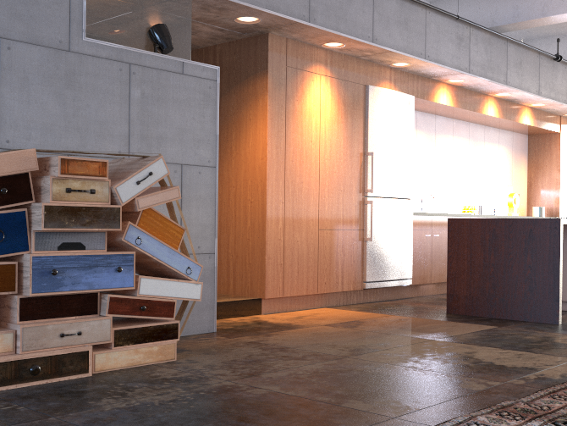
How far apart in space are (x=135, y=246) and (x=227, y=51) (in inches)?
141

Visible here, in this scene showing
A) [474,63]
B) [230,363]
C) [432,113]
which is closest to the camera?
[230,363]

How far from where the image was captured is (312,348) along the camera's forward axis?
5301mm

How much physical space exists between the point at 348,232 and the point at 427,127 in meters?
2.94

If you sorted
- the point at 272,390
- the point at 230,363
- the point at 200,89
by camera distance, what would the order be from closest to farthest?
the point at 272,390
the point at 230,363
the point at 200,89

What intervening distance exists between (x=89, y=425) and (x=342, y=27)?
511 cm

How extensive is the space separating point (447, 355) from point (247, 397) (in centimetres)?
187

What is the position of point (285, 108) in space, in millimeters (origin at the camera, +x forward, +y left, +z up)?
(7421, -18, 1026)

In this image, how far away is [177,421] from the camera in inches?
129

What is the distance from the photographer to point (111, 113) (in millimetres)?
5299

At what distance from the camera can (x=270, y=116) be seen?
725 cm

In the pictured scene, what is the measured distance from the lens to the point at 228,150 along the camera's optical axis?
757 cm

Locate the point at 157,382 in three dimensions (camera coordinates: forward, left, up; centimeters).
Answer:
(408, 69, -93)

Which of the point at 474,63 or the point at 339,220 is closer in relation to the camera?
the point at 339,220

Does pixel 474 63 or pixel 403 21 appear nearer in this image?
pixel 403 21

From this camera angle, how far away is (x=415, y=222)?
9.18 m

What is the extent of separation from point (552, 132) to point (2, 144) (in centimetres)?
997

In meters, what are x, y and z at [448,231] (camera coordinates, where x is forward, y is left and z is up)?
(7.59, -1.66, -0.19)

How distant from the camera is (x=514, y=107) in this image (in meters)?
11.2

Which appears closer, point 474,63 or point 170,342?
point 170,342

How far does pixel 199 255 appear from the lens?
5.91m

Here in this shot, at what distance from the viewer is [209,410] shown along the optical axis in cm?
349

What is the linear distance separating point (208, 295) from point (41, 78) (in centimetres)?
213
